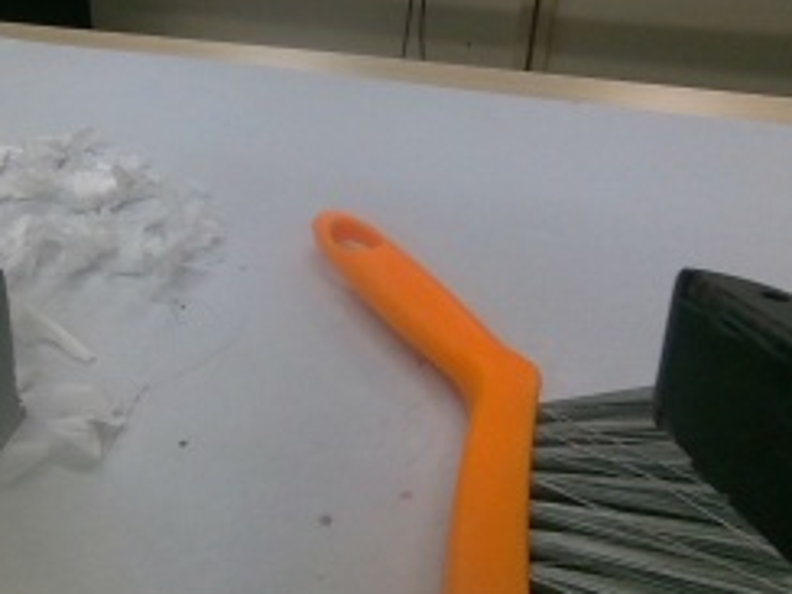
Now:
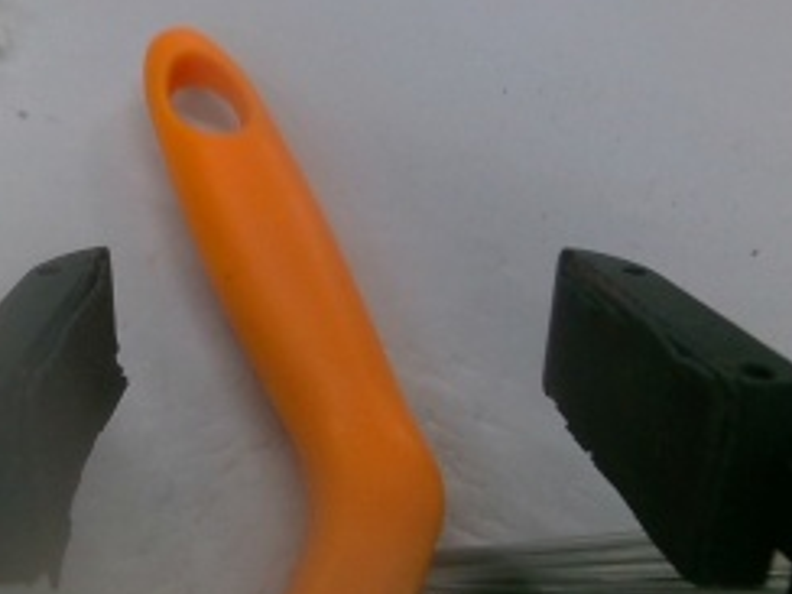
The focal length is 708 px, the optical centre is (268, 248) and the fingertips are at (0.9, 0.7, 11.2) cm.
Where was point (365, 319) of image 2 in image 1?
[475, 323]
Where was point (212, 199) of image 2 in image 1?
[371, 283]
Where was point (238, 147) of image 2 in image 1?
[379, 255]
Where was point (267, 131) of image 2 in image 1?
[392, 246]
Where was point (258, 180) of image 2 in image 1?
[394, 270]
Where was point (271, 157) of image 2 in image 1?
[398, 259]
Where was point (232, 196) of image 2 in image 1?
[381, 279]
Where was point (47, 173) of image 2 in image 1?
[266, 292]
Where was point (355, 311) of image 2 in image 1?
[468, 318]
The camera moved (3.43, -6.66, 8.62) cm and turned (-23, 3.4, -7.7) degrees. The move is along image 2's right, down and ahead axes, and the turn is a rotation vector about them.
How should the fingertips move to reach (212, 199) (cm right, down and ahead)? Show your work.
Match in image 1: (371, 283)
Lens distortion: small
With the camera's turn undone = (371, 283) rotated by (23, -3.4, 7.7) degrees = (347, 1)
Parallax in y = 1 - 199 = -198 px
Pixels from centre = 1 - 248 = -247 px
Depth = (focal length * move down - pixels from centre * move ahead) / parallax = (708 * (-6.66) - (-247) * 8.62) / (-198) = (-4715.28 - (-2129.14)) / (-198) = -2586.14 / (-198) = 13.1 cm
Right of the camera = (x - centre x) * depth / focal length = (212 - 268) * 13.1 / 708 = -1.0 cm
Down from the camera = (y - centre y) * depth / focal length = (199 - 248) * 13.1 / 708 = -0.9 cm
From the fingertips = (right, down, depth) - fingertips = (-1.0, -0.9, 13.1) - (0.9, 0.7, 11.2) = (-1.9, -1.6, 1.9) cm
Between the fingers? no
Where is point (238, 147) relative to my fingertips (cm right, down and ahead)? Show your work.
Match in image 1: (379, 255)
Lens distortion: small
With the camera's turn undone = (379, 255) rotated by (23, -3.4, 7.7) degrees = (361, -29)
Parallax in y = -29 - 147 = -176 px
Pixels from centre = -29 - 248 = -277 px
Depth = (focal length * move down - pixels from centre * move ahead) / parallax = (708 * (-6.66) - (-277) * 8.62) / (-176) = (-4715.28 - (-2387.74)) / (-176) = -2327.54 / (-176) = 13.2 cm
Right of the camera = (x - centre x) * depth / focal length = (238 - 268) * 13.2 / 708 = -0.6 cm
Down from the camera = (y - centre y) * depth / focal length = (147 - 248) * 13.2 / 708 = -1.9 cm
From the fingertips = (right, down, depth) - fingertips = (-0.6, -1.9, 13.2) - (0.9, 0.7, 11.2) = (-1.5, -2.6, 2.0) cm
Between the fingers? no
